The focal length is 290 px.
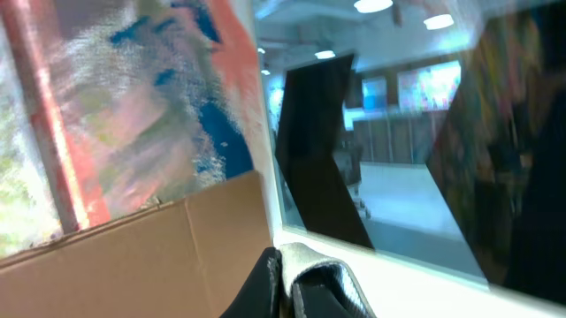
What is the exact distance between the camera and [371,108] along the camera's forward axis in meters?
0.560

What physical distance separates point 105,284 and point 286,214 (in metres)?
0.464

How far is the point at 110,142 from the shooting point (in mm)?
553

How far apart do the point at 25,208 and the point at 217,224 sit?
1.194 feet

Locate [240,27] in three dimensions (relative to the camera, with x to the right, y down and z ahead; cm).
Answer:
(-11.4, -33.8, 73.5)

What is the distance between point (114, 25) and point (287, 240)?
0.648 metres

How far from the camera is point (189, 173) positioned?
0.662 metres

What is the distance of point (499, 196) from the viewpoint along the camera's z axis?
0.434 metres

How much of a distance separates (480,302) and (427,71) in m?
0.389

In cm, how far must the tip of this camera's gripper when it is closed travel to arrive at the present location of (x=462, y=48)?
46.8

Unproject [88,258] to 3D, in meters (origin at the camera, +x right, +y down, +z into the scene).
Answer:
(-0.367, 0.185, 0.532)

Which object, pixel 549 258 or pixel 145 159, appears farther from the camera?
pixel 145 159

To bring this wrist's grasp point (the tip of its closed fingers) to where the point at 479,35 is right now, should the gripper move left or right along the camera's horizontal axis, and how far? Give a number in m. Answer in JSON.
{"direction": "right", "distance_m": 0.279}

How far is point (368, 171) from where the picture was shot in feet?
1.963

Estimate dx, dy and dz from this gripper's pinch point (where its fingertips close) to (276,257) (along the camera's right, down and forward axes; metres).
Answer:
(-0.002, -0.005, -0.010)

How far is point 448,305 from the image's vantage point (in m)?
0.493

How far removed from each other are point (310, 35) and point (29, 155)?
0.573m

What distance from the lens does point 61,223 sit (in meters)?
0.508

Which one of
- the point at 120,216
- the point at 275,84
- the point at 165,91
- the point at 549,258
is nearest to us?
the point at 549,258

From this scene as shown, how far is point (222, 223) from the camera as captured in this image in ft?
2.359

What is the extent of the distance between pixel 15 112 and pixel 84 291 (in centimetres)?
33.6

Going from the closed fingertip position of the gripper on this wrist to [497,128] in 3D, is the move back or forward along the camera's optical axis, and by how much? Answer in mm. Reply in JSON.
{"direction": "forward", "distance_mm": 320}

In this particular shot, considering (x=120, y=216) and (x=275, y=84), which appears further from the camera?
(x=275, y=84)

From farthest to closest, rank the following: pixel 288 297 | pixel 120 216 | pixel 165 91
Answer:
pixel 165 91
pixel 120 216
pixel 288 297

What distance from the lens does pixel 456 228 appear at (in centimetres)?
49.2

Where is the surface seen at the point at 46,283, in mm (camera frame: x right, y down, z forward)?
(-413, 214, 492)

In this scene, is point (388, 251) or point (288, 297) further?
point (388, 251)
